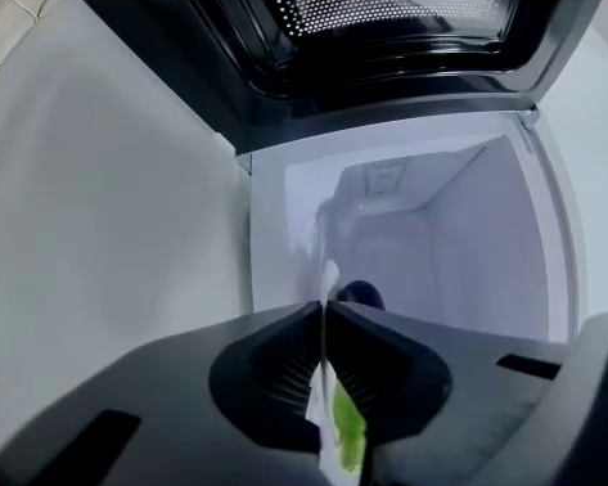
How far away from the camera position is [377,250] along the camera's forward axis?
0.363 metres

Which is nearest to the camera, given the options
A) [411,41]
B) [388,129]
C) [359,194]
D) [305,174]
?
[411,41]

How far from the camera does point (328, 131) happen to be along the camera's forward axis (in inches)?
4.55

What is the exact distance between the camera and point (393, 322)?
0.258ft

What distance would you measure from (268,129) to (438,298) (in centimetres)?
37.5

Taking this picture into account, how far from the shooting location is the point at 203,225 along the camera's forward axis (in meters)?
0.112

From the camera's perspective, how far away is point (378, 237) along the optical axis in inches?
14.28

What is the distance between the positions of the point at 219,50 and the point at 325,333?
153mm

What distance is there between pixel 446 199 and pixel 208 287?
282 mm

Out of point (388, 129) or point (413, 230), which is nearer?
point (388, 129)

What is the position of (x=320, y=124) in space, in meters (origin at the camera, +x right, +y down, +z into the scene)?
(0.010, -0.075, 0.108)

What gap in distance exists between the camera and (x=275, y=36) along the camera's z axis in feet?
0.208

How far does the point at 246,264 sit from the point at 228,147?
3.45 inches

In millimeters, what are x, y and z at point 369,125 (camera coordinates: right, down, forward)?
(43, -77, 108)

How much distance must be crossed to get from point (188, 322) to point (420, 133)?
185 millimetres

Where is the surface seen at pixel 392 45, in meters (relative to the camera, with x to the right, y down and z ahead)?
(0.043, -0.099, 0.061)

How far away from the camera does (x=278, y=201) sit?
138mm

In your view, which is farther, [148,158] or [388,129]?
[388,129]

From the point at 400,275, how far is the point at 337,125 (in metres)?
0.316

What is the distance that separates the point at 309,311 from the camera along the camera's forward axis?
101 millimetres

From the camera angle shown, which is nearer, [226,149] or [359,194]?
[226,149]

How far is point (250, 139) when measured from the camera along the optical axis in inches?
4.79

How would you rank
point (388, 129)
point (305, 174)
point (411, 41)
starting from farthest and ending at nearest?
point (305, 174), point (388, 129), point (411, 41)
